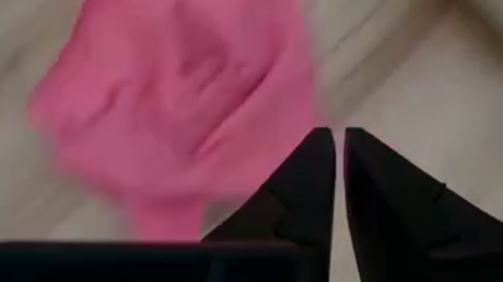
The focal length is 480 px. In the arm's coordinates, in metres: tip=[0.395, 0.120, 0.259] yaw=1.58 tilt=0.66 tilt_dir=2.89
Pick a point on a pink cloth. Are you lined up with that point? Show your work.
Pink cloth: at (173, 105)
Going straight down, the gripper lands at: (243, 192)
Offset right in the image ≈ -0.054 m
Offset up in the image ≈ 0.061 m
Image right, in the arm's axes = (cos(yaw), sin(yaw)) = (cos(1.58), sin(1.58)) = (-0.009, 1.000)
Image up, in the arm's axes = (-sin(yaw), cos(yaw)) = (-1.000, -0.009)
Move = offset right × image right + offset up × image up = -0.054 × (-0.009, 1.000) + 0.061 × (-1.000, -0.009) = (-0.061, -0.055) m
Goal = tip + move = (0.395, 0.120) + (-0.061, -0.055) = (0.334, 0.065) m
Distance to move = √((-0.061)² + (-0.055)²) = 0.082 m
Lined up (within 0.02 m)? 0.082 ≥ 0.02, so no
